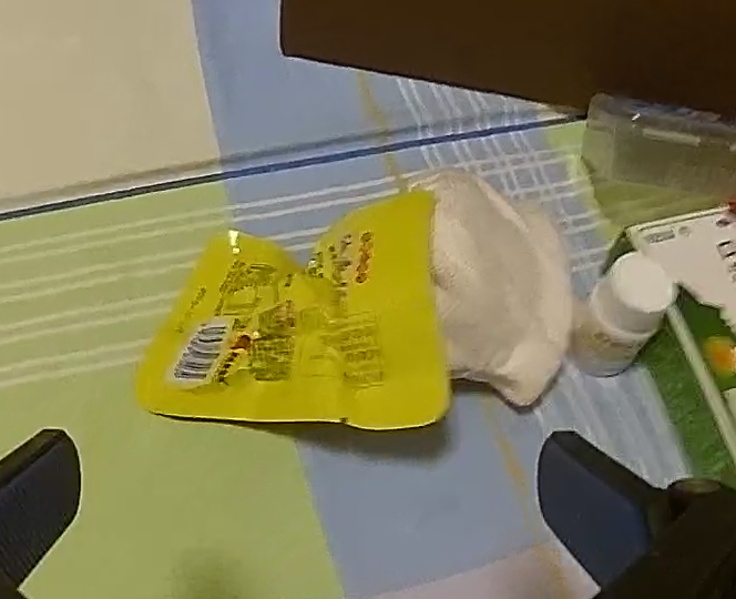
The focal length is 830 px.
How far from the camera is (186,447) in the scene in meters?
0.27

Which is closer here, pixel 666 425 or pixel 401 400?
pixel 401 400

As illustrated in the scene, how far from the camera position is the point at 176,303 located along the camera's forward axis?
0.30 meters

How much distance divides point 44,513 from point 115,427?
6.32 inches

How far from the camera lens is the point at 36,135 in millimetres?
327

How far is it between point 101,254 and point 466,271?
140 mm

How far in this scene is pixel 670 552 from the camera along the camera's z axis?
0.274ft

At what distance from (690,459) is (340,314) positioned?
144mm

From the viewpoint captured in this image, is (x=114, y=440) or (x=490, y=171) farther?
(x=490, y=171)

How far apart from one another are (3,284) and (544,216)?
0.697ft

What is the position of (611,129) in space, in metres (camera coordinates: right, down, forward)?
(0.097, -0.066, 0.314)

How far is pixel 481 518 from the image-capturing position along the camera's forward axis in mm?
272

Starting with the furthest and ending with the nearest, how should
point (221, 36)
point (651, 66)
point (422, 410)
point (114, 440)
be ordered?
point (221, 36) > point (651, 66) > point (114, 440) > point (422, 410)

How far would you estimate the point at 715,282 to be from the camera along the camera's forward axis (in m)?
0.30

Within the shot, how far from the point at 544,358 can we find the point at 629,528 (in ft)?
0.61

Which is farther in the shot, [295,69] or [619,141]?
[295,69]

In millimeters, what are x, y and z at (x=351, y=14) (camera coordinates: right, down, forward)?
(-6, -120, 337)

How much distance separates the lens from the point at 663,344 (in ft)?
0.96

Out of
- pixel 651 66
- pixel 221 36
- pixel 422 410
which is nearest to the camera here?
pixel 422 410

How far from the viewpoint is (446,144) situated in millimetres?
352

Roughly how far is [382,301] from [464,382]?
0.06 metres

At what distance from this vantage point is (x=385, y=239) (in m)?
0.27

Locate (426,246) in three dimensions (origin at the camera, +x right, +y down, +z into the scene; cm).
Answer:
(1.8, -1.6, 25.6)
